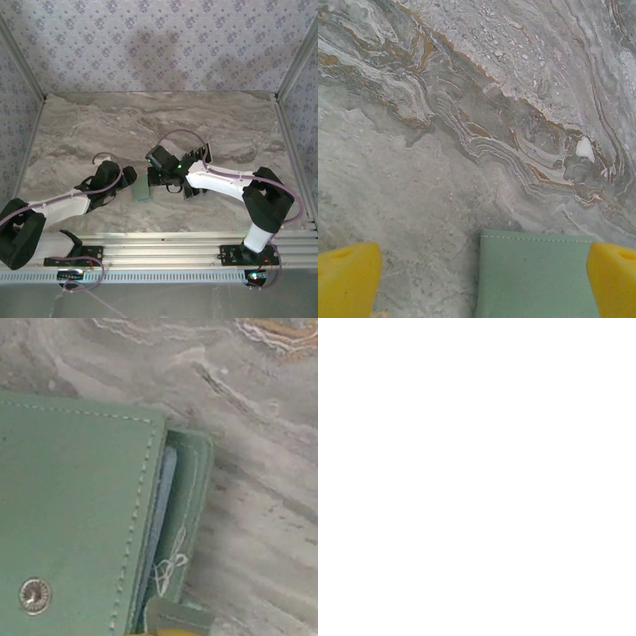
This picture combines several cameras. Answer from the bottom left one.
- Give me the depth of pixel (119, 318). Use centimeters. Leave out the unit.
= 17.3
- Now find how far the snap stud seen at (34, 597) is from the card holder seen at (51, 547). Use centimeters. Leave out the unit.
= 1.4
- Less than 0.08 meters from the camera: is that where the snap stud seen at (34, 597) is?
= no
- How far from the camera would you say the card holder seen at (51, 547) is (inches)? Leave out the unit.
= 6.5
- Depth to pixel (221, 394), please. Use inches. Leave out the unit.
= 6.5
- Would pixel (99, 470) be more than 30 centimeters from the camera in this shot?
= no
